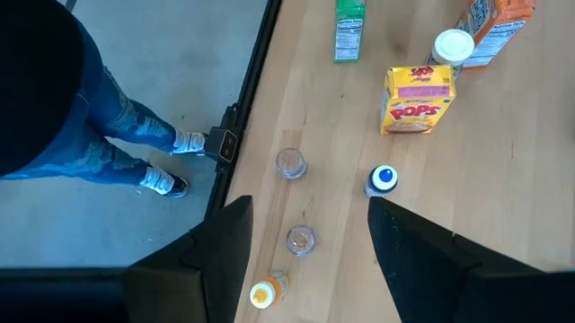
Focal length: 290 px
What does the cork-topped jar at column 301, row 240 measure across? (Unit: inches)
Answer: approx. 1.6 in
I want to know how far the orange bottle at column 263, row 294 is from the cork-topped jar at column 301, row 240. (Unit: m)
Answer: approx. 0.082 m
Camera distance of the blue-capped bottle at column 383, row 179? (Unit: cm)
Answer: approx. 33.6 cm
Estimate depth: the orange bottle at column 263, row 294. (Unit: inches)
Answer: approx. 13.0 in
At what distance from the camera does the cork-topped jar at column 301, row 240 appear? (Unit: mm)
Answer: approx. 376 mm
